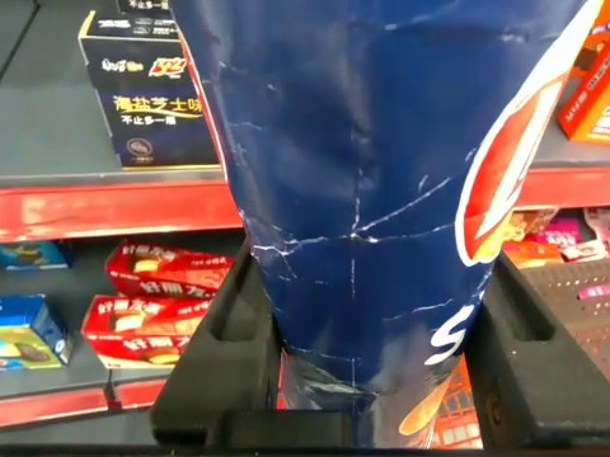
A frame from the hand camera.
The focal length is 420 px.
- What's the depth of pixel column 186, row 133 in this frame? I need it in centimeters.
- About 30.0 centimeters.
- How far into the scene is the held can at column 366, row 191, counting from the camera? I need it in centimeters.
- The camera is 5.4 centimeters from the held can at column 366, row 191.
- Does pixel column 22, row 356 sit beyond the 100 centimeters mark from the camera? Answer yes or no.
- no
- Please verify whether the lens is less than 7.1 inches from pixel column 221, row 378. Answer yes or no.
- yes
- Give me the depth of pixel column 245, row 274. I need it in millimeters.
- Roughly 101 millimeters from the viewpoint.
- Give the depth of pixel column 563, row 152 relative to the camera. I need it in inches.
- Roughly 15.3 inches.
